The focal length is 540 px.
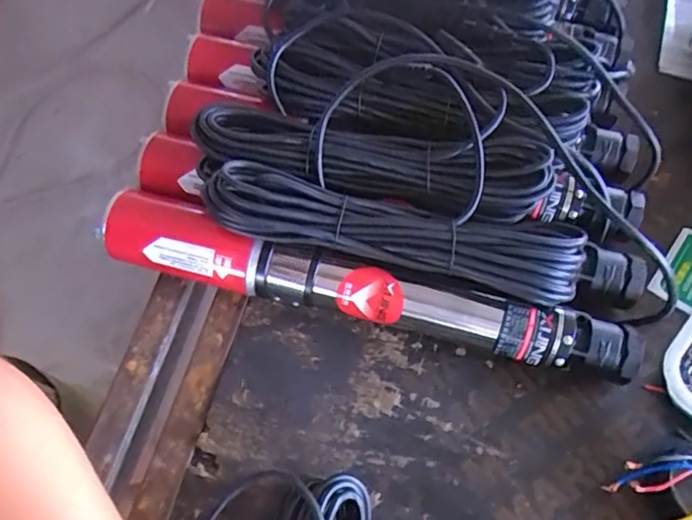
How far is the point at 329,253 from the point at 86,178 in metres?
1.584

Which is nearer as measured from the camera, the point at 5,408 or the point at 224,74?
the point at 5,408

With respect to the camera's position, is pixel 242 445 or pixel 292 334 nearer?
pixel 242 445

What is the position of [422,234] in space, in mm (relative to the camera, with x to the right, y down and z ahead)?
(70, -24, 497)

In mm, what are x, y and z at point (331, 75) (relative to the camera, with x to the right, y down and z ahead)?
(-16, -197, 579)

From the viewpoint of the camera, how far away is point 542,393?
0.524m

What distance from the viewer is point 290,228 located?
49.5cm

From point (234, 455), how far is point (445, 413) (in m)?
0.203

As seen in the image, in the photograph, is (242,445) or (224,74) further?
(224,74)

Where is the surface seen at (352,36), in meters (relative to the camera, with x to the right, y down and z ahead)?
(0.007, -0.250, 0.606)

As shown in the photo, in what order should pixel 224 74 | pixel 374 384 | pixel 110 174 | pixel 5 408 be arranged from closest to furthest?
pixel 5 408, pixel 374 384, pixel 224 74, pixel 110 174

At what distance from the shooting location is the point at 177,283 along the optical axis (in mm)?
588

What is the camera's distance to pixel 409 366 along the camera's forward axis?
544 millimetres

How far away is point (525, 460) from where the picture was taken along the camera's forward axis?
1.640 feet

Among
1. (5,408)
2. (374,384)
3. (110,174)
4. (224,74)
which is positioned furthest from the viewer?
(110,174)

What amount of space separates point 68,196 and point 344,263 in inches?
62.11

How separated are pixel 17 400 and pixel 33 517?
67 mm

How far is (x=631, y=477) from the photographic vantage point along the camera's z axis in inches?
17.26

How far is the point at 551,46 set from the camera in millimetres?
581

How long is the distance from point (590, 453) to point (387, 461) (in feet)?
0.603

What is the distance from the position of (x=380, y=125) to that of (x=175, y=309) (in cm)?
29.4

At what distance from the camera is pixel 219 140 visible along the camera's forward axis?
535 mm

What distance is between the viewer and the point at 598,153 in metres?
0.623
